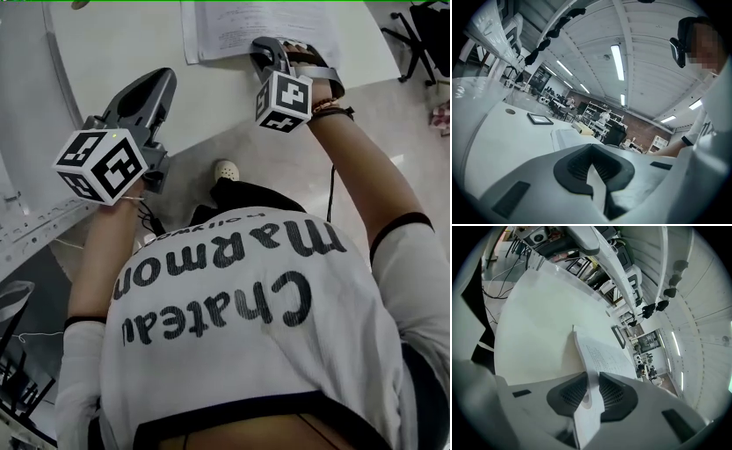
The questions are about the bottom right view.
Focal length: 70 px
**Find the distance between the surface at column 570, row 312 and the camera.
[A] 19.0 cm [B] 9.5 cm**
[A] 19.0 cm

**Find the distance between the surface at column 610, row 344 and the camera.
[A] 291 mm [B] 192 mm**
[A] 291 mm

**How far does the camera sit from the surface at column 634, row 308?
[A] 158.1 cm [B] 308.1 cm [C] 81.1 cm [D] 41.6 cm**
[C] 81.1 cm

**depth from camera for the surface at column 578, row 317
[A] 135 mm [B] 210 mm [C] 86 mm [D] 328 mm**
[B] 210 mm

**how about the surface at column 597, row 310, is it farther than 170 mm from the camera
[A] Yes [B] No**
[A] Yes

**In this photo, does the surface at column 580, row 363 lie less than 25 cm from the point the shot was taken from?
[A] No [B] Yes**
[B] Yes

